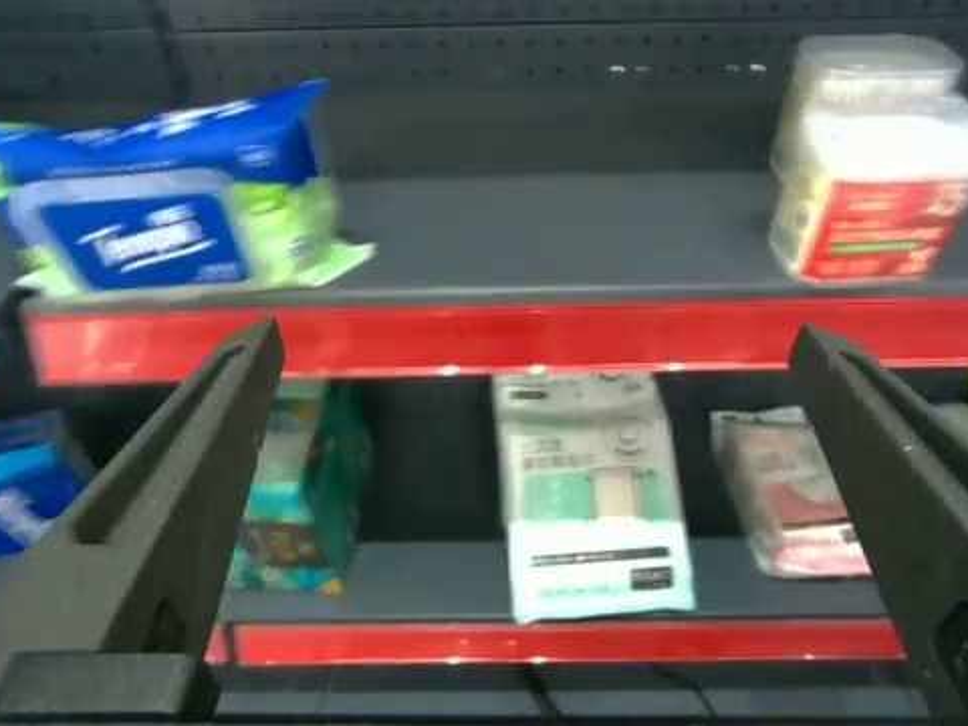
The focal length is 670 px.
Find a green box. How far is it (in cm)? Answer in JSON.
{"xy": [293, 555], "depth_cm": 60.4}
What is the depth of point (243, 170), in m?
0.318
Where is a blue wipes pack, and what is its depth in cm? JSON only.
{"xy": [176, 202], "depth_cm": 32.3}
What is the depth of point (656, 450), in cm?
67.6
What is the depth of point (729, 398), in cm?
81.2
